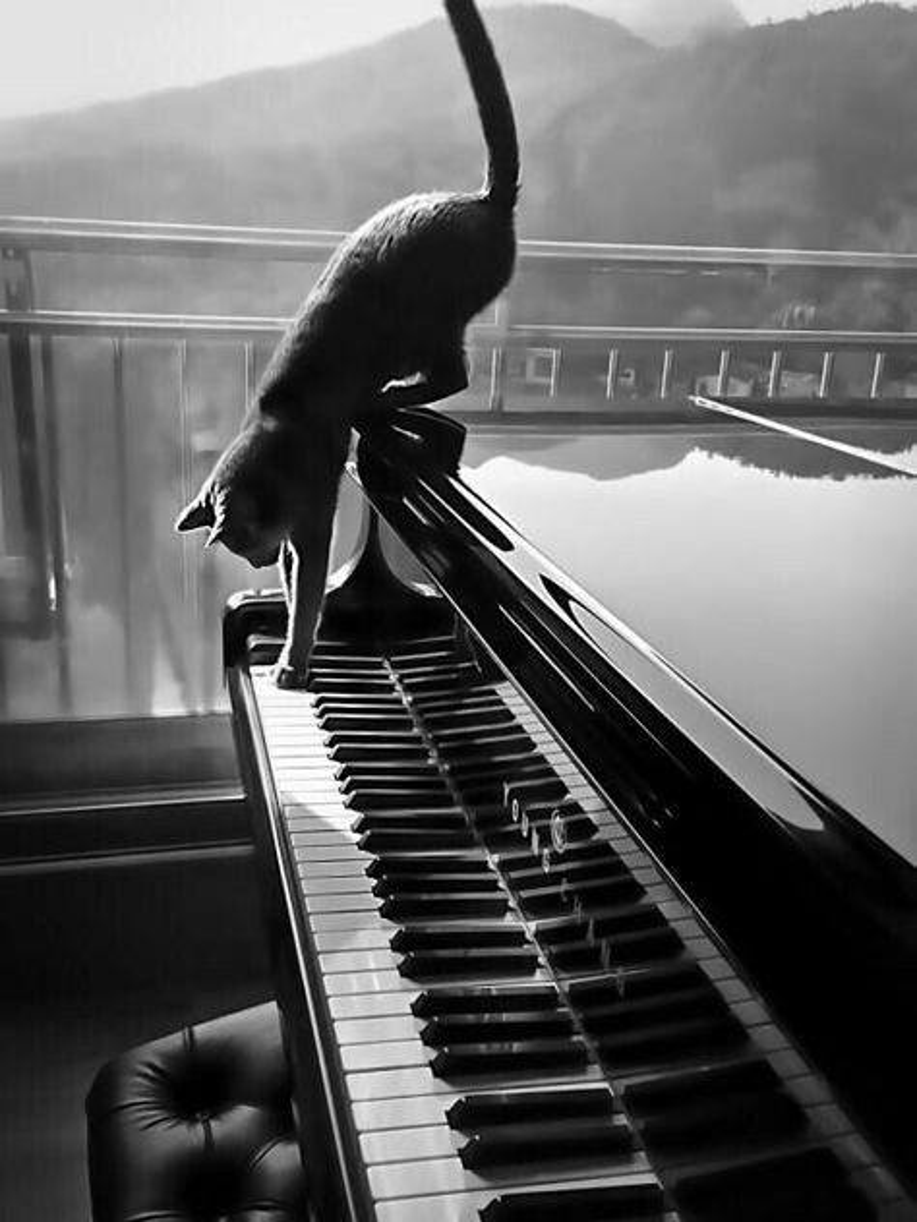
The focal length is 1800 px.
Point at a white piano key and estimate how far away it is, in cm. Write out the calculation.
Pixel: (471, 1182)
Edge pixels: (370, 1182), (647, 1166)
Span in pixels = √((647 − 370)² + (1182 − 1166)²) = 277 px
Real span ≈ 14.6 cm
Distance from the camera = focal length × real span / span in pixels = 1800 × 14.6 / 277 = 94.9 cm
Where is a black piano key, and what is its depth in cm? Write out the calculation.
Pixel: (546, 1143)
Edge pixels: (459, 1151), (633, 1135)
Span in pixels = √((633 − 459)² + (1151 − 1135)²) = 175 px
Real span ≈ 9.2 cm
Distance from the camera = focal length × real span / span in pixels = 1800 × 9.2 / 175 = 94.6 cm
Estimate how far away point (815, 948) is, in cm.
80.1
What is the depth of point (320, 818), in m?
1.211
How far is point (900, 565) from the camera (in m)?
1.096
